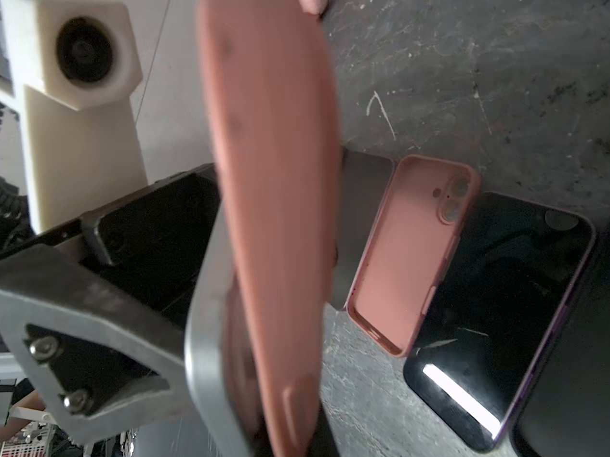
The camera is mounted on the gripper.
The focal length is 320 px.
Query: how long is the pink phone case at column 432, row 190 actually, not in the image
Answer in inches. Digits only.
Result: 6.1
